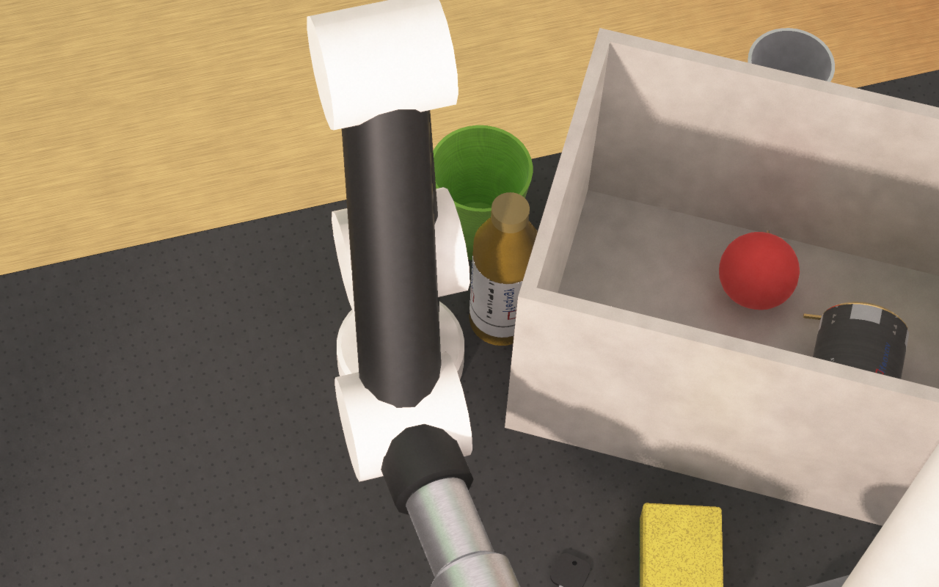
<question>Estimate depth: the cup at 480,172. Use m. A rough figure will do. Number only.</question>
<answer>1.7</answer>
<question>Estimate depth: point 406,70. Use m. A rough figure will do. Number only.</question>
<answer>1.3</answer>
<question>Estimate depth: the bottle at 500,268. Use m. A rough figure will do. Number only.</question>
<answer>1.5</answer>
<question>Estimate depth: point 434,405. Use m. A rough figure will do. Number only.</question>
<answer>1.4</answer>
